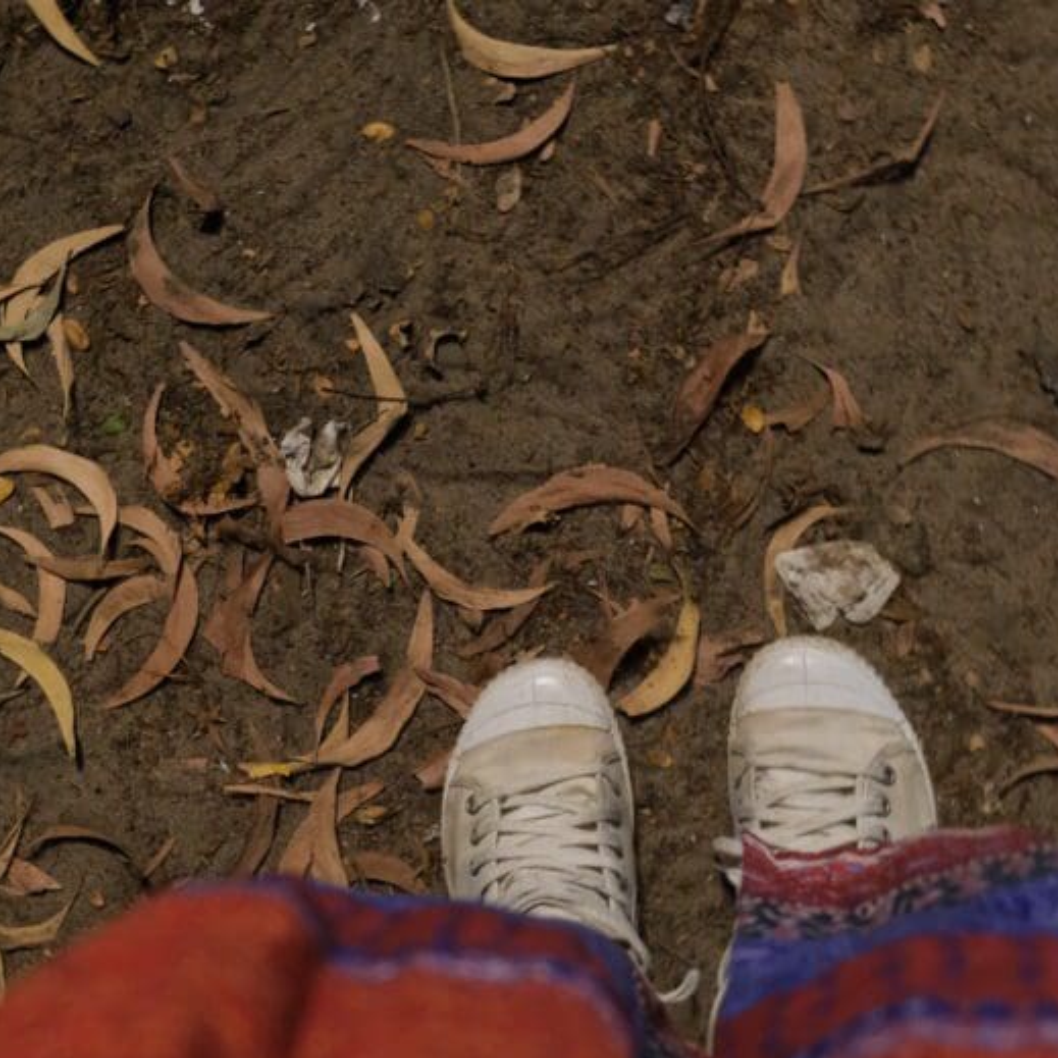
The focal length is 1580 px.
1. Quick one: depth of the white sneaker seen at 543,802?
Around 81.7 cm.
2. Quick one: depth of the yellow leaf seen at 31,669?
Around 87.2 cm.
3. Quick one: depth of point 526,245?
Around 86.7 cm.
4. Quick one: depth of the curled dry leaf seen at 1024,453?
Around 83.2 cm.
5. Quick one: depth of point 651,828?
Around 85.1 cm.
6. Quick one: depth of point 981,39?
Around 85.4 cm.
